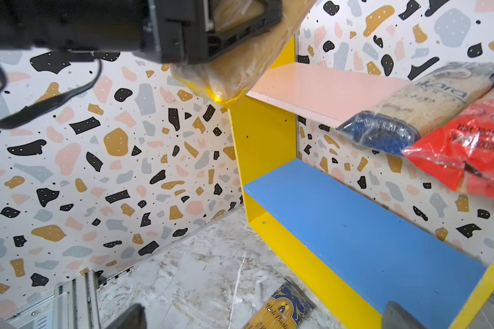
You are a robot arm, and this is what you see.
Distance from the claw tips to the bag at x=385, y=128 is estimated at 8 inches.
